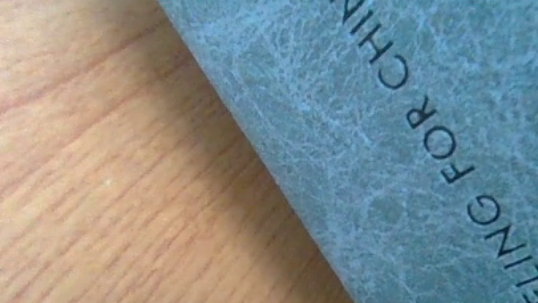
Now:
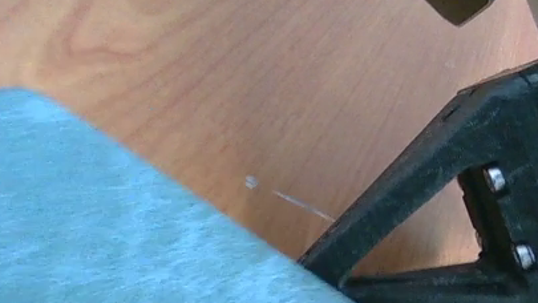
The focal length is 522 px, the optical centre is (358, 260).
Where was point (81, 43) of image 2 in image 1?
out of view
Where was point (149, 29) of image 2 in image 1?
out of view
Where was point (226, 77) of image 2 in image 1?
out of view
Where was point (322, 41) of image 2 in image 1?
out of view
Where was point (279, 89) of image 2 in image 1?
out of view
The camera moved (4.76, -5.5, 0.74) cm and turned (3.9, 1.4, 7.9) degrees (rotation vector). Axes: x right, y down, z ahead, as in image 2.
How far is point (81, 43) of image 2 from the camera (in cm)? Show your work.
Same point in image 1: out of view, so can't triangulate
Depth by eye: about 15.2 cm
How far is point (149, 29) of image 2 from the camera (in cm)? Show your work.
Same point in image 1: out of view, so can't triangulate
Depth by eye: about 16.8 cm
